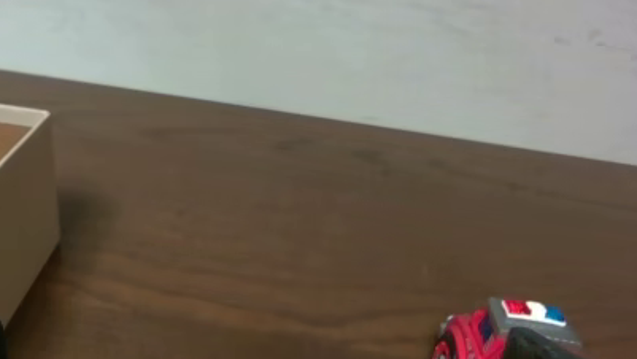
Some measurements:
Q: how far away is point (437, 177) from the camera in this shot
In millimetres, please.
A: 543 millimetres
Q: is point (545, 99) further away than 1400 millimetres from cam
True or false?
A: false
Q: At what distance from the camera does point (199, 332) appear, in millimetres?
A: 307 millimetres
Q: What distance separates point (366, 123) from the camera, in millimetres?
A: 620 millimetres
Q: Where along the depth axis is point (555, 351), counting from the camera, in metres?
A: 0.086 metres
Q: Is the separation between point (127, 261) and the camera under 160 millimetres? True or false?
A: false
